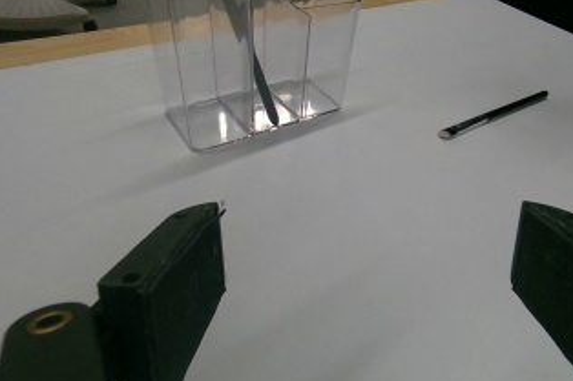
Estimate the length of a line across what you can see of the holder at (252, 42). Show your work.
Actual size ≈ 13.0 cm
Edges: (159, 67), (347, 67)
Apparent size = 347 - 159 = 188 px
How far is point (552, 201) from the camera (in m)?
0.274
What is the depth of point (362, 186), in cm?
26.2
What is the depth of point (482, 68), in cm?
41.5
